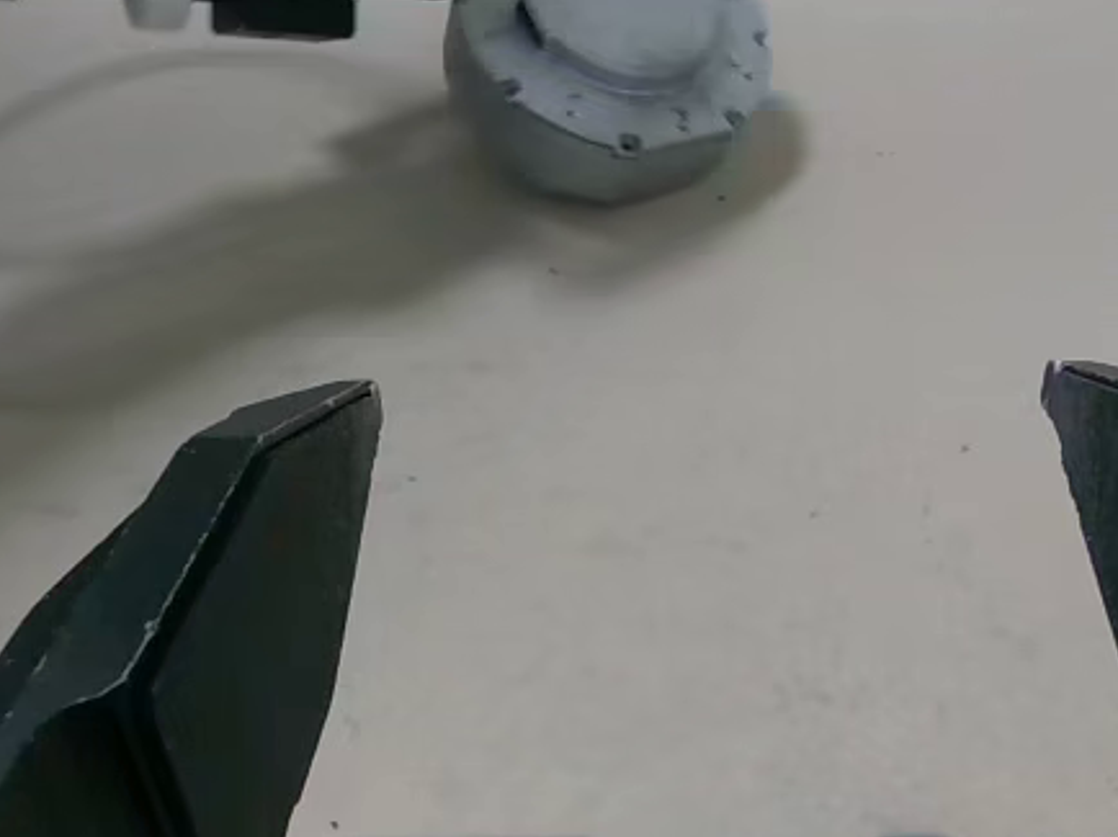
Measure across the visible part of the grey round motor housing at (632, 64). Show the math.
True span ≈ 9.0 cm
Opposite edges: (457, 105), (769, 32)
Span in pixels = √((769 − 457)² + (105 − 32)²) = 320 px
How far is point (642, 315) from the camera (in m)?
0.246
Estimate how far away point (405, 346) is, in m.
0.240
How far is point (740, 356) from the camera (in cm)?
23.5
